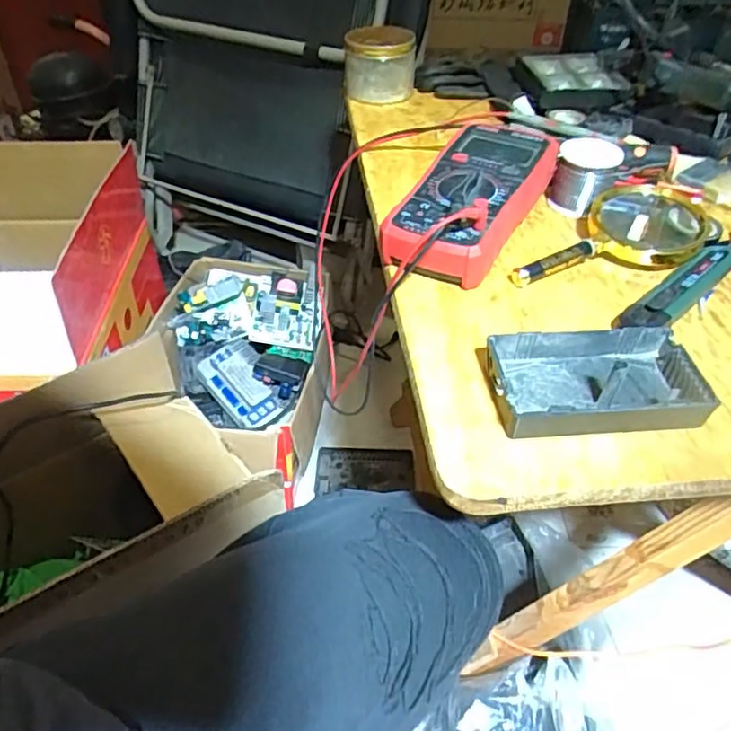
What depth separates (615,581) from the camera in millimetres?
628

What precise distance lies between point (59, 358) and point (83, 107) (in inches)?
32.07

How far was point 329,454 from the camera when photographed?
1.039 m

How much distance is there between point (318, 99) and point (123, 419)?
0.639 metres

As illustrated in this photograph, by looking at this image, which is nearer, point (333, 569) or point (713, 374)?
point (333, 569)

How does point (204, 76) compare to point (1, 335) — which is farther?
point (204, 76)

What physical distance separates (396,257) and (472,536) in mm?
212

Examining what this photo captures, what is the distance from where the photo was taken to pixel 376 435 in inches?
43.32

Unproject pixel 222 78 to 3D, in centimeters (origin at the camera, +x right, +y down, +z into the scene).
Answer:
(-24.8, -49.7, 108.0)

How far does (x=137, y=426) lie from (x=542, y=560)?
1.850 ft

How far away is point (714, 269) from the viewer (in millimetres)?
483

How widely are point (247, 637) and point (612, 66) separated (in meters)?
0.709

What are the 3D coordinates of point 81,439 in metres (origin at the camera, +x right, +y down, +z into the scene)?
(-0.309, 0.081, 0.678)

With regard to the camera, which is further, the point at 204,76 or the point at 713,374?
the point at 204,76

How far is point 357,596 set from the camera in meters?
0.369

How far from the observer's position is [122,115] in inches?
50.47

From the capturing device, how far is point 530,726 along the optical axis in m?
0.652

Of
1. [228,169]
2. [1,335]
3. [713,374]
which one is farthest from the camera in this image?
[228,169]

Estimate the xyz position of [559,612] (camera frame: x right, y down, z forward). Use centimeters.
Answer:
(20.6, 26.4, 66.5)

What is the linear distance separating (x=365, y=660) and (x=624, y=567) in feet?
1.212

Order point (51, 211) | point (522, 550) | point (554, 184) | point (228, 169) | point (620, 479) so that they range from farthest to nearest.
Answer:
point (228, 169)
point (51, 211)
point (522, 550)
point (554, 184)
point (620, 479)

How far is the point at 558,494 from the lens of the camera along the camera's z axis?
1.123 ft

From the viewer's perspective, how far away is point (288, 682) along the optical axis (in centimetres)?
34.3
